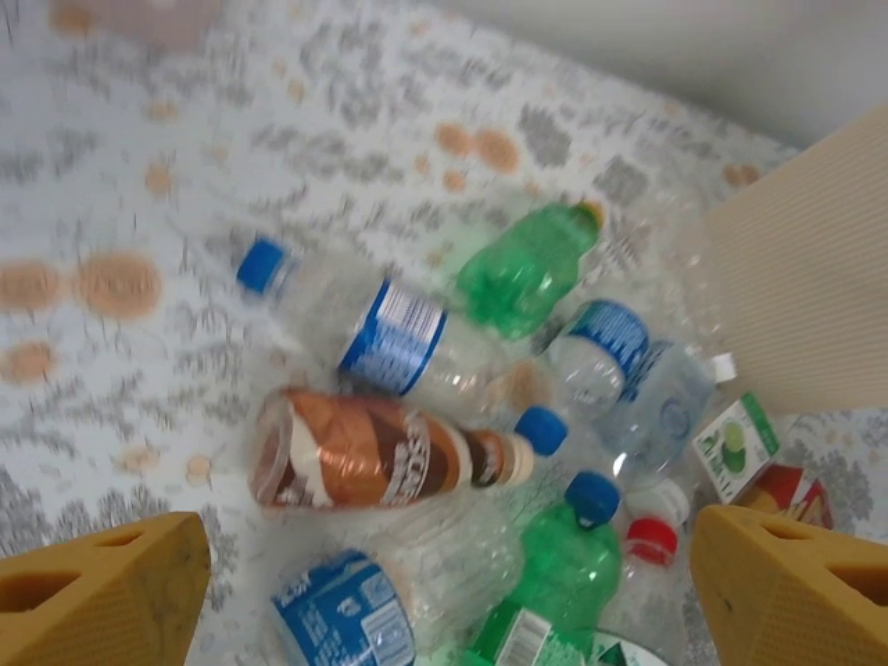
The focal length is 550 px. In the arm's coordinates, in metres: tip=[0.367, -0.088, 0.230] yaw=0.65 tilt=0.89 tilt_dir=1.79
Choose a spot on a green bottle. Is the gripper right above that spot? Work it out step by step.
Green bottle: pixel (514, 283)
Going straight down, the gripper lands at: (252, 531)
Gap right in the image ≈ 0.130 m
Gap up in the image ≈ 0.139 m
Image right, in the arm's axes = (cos(yaw), sin(yaw)) = (cos(0.65), sin(0.65)) = (0.796, 0.605)
Image up, in the arm's axes = (-sin(yaw), cos(yaw)) = (-0.605, 0.796)
Move = gap right × image right + gap up × image up = 0.130 × (0.796, 0.605) + 0.139 × (-0.605, 0.796) = (0.019, 0.189) m
New position = tip + move = (0.367, -0.088) + (0.019, 0.189) = (0.386, 0.101) m
Length of the move = √(0.019² + 0.189²) = 0.190 m
Lined up (within 0.02 m)? 0.190 ≥ 0.02, so no
